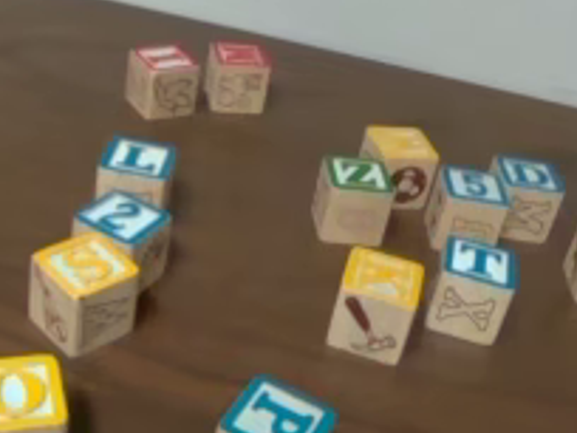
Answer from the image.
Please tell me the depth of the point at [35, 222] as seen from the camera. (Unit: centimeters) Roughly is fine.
Approx. 40 centimeters.
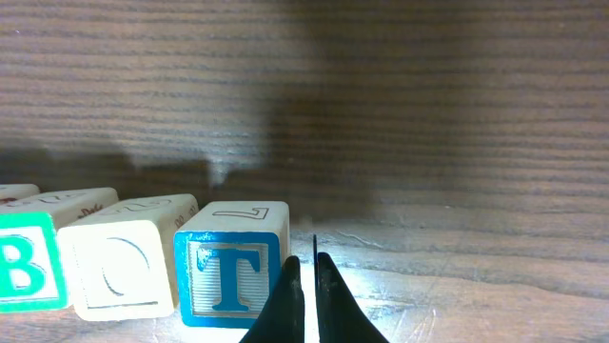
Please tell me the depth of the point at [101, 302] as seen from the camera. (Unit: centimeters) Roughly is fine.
Approx. 9 centimeters.
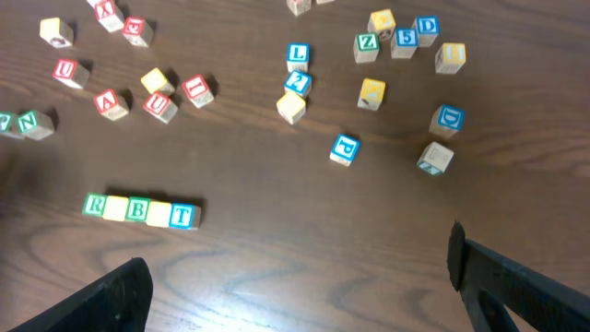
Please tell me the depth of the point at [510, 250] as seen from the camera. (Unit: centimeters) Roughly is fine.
Approx. 38 centimeters.
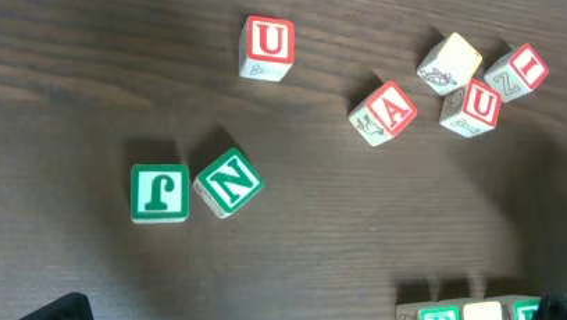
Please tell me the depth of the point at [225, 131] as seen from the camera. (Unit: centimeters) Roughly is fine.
Approx. 30 centimeters.
